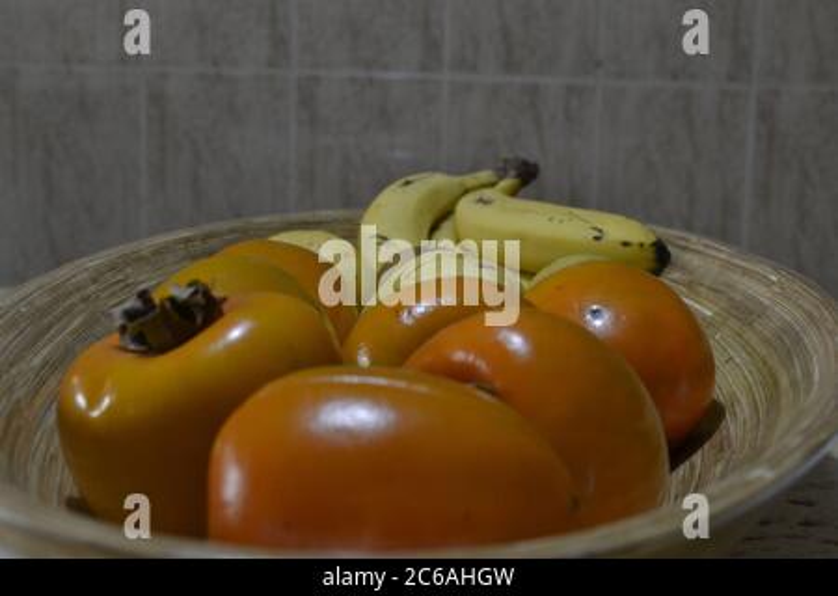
The true length of the fruit in basket @ (380, 464), not its pixel size, is 3.3 in.
The banana bunch @ (488, 222) has a depth from the camera of 25.3 in.
Relative to the camera, the fruit in basket @ (380, 464) sits at a depth of 15.6 in.
The distance from the camera to the persimmon stem is 17.4 in.
